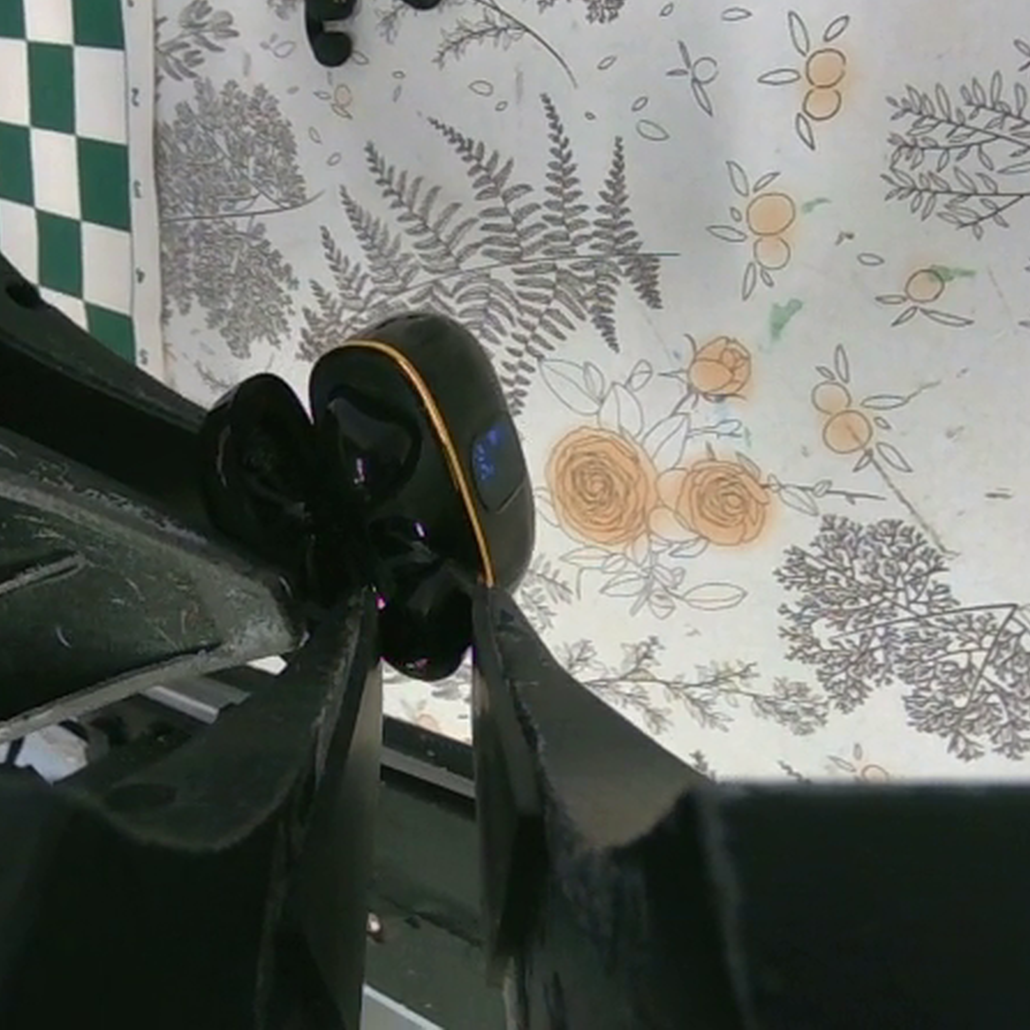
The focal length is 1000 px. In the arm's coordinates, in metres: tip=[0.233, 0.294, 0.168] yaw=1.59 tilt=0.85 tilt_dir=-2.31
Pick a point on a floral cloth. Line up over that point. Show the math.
Floral cloth: at (892, 213)
Where the gripper would land: (499, 571)
Offset right in the picture ≈ 0.013 m
Offset up in the picture ≈ 0.050 m
Picture right, in the arm's axes = (cos(yaw), sin(yaw)) = (cos(1.59), sin(1.59)) = (-0.019, 1.000)
Picture up, in the arm's axes = (-sin(yaw), cos(yaw)) = (-1.000, -0.019)
Move = offset right · picture right + offset up · picture up = 0.013 · (-0.019, 1.000) + 0.050 · (-1.000, -0.019) = (-0.050, 0.012) m
Target = tip + move = (0.233, 0.294) + (-0.050, 0.012) = (0.183, 0.306) m
Length of the move = √((-0.050)² + 0.012²) = 0.051 m
Lined up already (within 0.02 m)? 0.051 ≥ 0.02, so no
